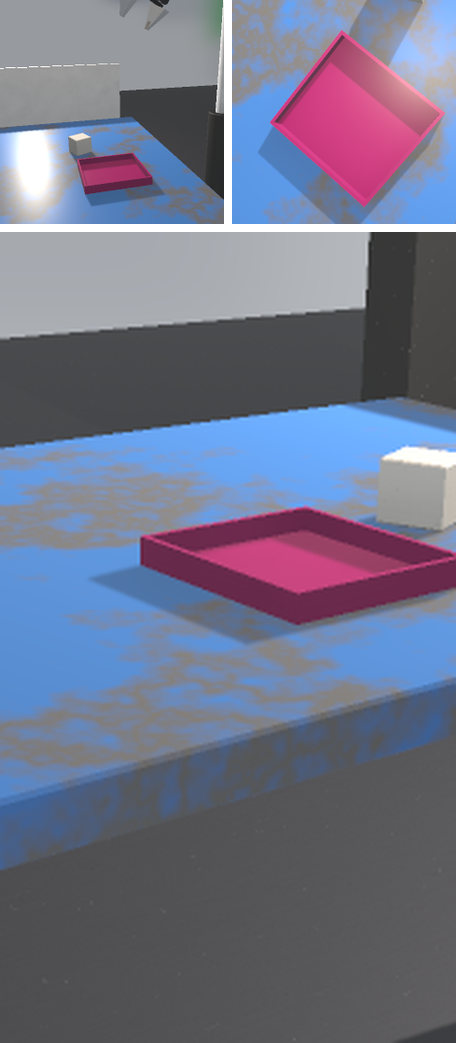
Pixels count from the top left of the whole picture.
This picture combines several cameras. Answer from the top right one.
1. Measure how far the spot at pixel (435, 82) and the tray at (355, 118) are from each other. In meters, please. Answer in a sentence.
In the real scene, the spot at pixel (435, 82) and the tray at (355, 118) are separated by 0.089 m, point to point.
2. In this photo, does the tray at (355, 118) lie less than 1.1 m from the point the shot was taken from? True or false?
True
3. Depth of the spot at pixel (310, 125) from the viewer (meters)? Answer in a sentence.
The scene depth at the spot at pixel (310, 125) is 0.452 m.
